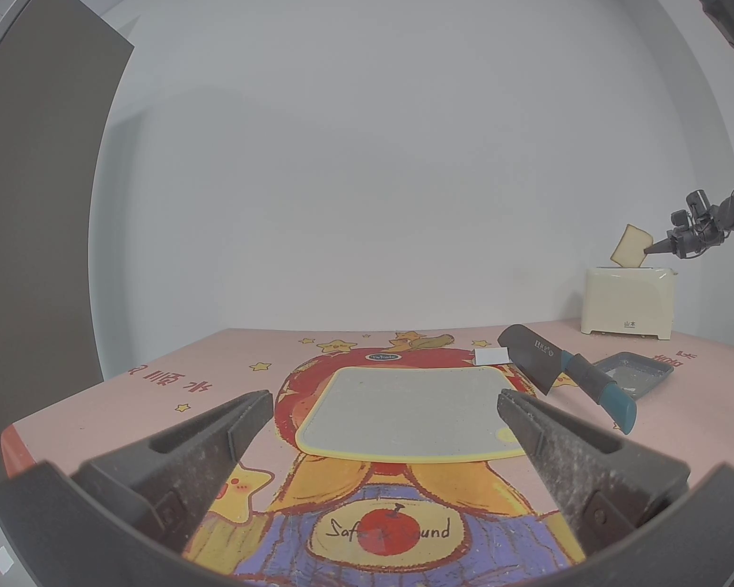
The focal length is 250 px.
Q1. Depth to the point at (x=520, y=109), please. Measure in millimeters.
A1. 544 millimeters

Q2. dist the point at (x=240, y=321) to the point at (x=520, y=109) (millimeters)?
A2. 1029 millimeters

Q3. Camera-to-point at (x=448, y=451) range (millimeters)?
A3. 199 millimeters

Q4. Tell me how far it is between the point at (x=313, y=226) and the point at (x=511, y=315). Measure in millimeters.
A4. 582 millimeters

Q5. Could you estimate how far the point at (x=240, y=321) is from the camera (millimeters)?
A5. 647 millimeters

